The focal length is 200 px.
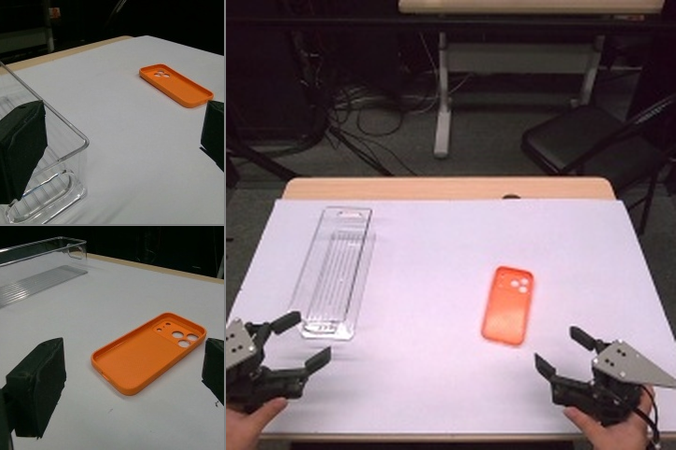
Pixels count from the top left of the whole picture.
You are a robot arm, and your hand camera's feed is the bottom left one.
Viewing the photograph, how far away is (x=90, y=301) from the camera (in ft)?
1.257

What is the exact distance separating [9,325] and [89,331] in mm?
131

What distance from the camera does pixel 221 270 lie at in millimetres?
1523

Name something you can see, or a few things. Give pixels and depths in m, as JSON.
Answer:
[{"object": "phone case", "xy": [149, 350], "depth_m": 0.264}]

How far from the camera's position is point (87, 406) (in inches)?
8.00

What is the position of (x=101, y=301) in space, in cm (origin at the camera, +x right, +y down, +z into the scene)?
(-2.0, -6.7, 38.2)

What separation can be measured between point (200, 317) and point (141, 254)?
1.684m

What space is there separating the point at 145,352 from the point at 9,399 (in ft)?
0.694

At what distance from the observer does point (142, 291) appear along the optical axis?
0.411m

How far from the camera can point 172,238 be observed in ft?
5.769

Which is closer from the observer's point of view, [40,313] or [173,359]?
[173,359]

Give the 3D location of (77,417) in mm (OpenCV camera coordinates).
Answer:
(-32, 76, 194)

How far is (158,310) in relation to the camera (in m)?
0.350

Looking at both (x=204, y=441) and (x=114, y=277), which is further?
(x=114, y=277)

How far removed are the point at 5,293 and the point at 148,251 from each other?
71.64 inches

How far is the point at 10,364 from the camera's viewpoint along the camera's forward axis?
25.5cm

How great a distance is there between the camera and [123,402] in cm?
20.6

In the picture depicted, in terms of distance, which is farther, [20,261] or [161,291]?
[161,291]
